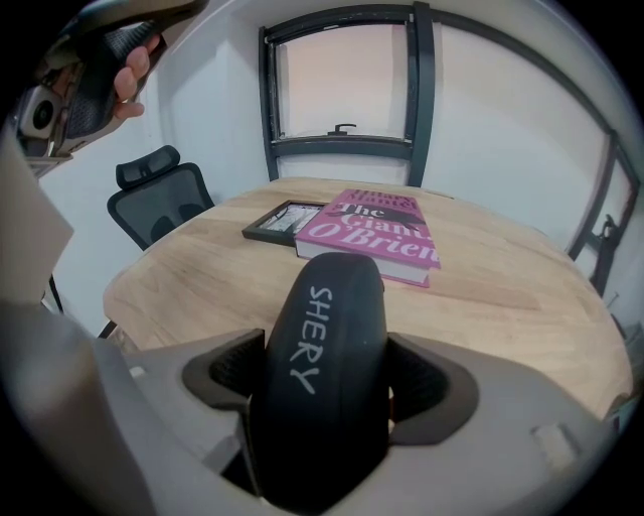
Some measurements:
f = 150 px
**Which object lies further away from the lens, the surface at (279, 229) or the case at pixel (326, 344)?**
the surface at (279, 229)

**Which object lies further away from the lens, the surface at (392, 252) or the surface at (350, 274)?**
the surface at (392, 252)

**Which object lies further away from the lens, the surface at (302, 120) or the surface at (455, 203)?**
the surface at (302, 120)

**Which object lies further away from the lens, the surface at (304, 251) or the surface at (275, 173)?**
the surface at (275, 173)

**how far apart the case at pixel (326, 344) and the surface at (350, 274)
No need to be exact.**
2 inches

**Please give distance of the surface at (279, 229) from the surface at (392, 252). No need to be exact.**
7 inches

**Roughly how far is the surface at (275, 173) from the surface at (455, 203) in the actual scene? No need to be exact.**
43 inches

